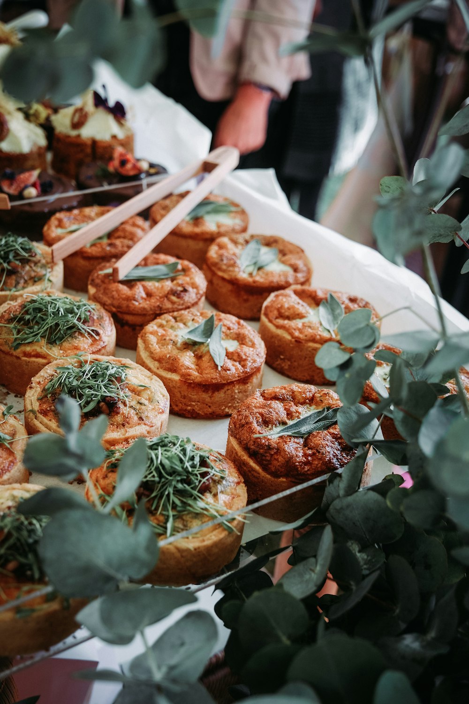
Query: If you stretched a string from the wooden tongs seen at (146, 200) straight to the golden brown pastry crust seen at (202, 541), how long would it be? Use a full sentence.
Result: A string stretched from the wooden tongs seen at (146, 200) to the golden brown pastry crust seen at (202, 541) would measure 0.433 meters.
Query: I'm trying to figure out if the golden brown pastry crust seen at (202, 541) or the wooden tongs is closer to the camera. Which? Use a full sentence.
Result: Looking at the golden brown pastry crust seen at (202, 541) and the wooden tongs, the camera sits closer to the golden brown pastry crust.
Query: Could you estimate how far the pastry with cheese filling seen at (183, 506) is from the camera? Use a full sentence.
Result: The pastry with cheese filling seen at (183, 506) has a depth from the camera of 0.513 meters.
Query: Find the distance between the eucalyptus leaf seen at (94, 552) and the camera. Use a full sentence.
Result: From the viewpoint of this photo, the eucalyptus leaf seen at (94, 552) is 0.393 meters away.
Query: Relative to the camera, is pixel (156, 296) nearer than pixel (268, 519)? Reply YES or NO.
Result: NO.
